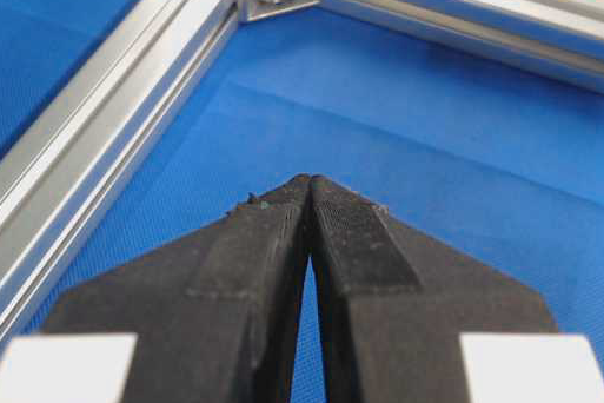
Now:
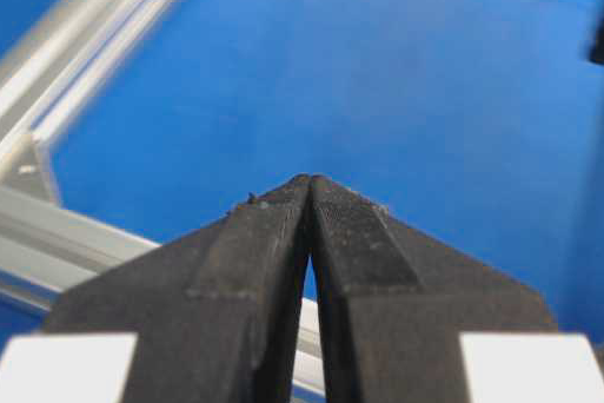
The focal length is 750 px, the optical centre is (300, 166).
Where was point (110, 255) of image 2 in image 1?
out of view
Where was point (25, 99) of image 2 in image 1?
out of view
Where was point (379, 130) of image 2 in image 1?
out of view
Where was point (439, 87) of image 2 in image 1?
hidden
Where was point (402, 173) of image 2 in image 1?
out of view
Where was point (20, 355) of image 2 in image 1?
on the gripper
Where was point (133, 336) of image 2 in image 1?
on the gripper
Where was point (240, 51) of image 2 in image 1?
hidden
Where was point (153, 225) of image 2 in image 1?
out of view
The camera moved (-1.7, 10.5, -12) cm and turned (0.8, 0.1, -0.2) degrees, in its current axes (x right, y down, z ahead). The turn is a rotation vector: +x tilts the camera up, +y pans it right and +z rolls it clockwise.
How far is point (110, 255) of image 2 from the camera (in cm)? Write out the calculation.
Match in image 1: out of view, so can't triangulate
Estimated depth: about 26.5 cm
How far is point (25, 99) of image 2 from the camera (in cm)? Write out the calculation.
Match in image 1: out of view, so can't triangulate
Estimated depth: about 31.6 cm
